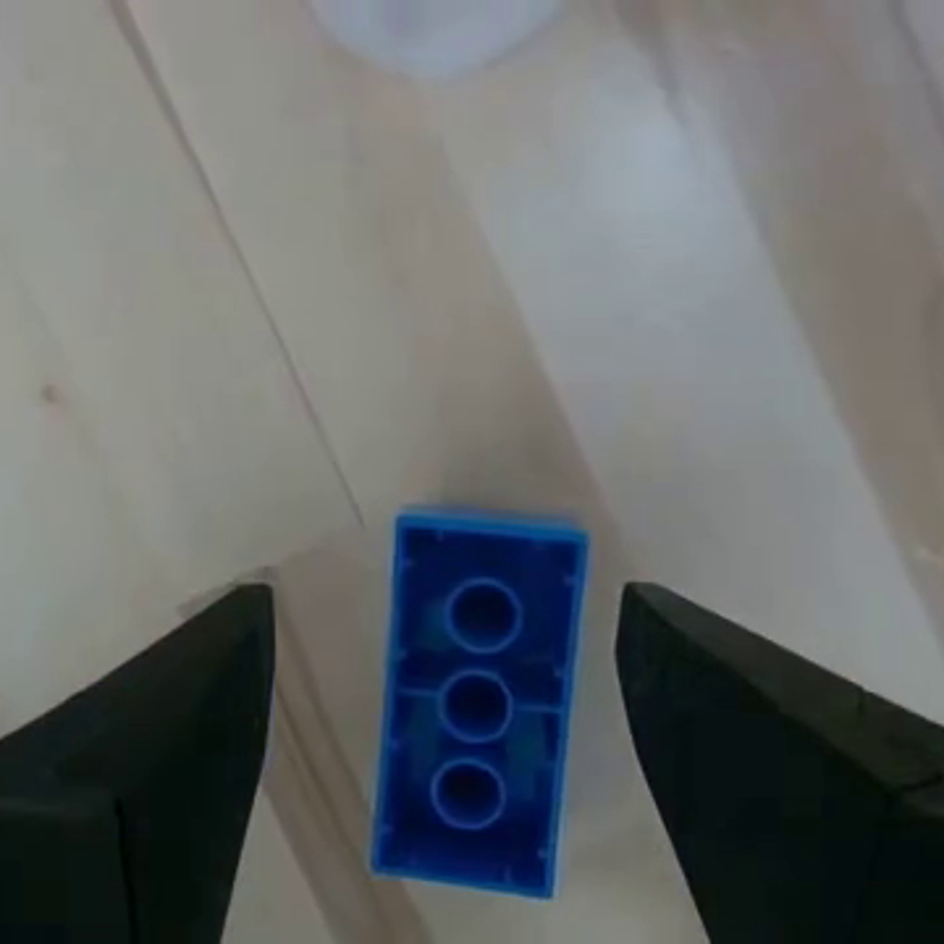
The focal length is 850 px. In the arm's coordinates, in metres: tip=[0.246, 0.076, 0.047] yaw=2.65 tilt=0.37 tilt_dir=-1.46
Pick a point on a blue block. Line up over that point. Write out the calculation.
Blue block: pixel (478, 693)
Going straight down, the gripper lands at: (480, 577)
Gap right in the picture: about 0.000 m
Gap up in the picture: about -0.021 m
Picture right, in the arm's axes = (cos(yaw), sin(yaw)) = (cos(2.65), sin(2.65)) = (-0.882, 0.472)
Picture up, in the arm's axes = (-sin(yaw), cos(yaw)) = (-0.472, -0.882)
Move = gap right * picture right + gap up * picture up = 0.000 * (-0.882, 0.472) + (-0.021) * (-0.472, -0.882) = (0.010, 0.019) m
New position = tip + move = (0.246, 0.076) + (0.010, 0.019) = (0.256, 0.095) m
Distance to move = sqrt(0.010^2 + 0.019^2) = 0.021 m
Already lined up (within 0.02 m)? 0.021 >= 0.02, so no
